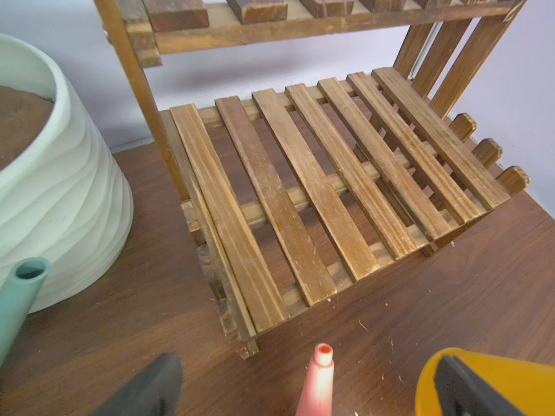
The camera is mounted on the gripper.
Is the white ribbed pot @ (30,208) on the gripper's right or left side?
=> left
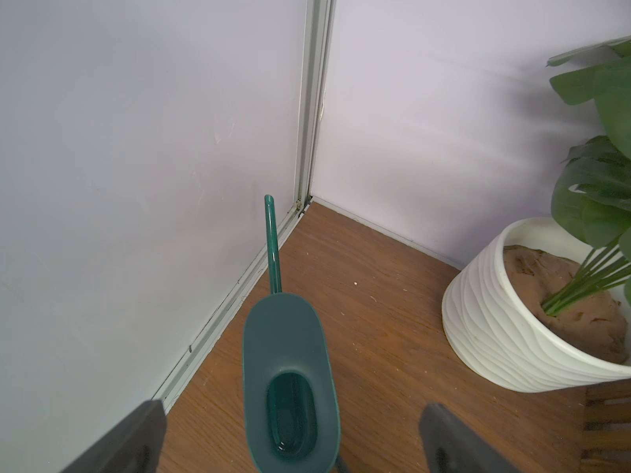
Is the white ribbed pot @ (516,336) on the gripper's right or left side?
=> right
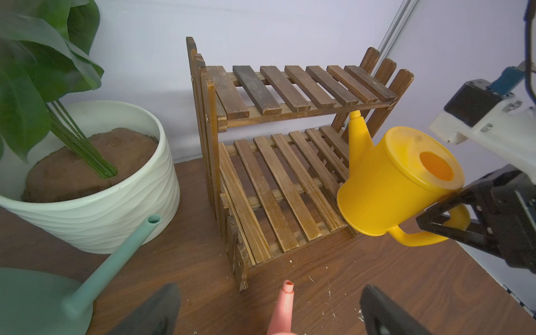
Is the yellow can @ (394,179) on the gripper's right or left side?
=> right
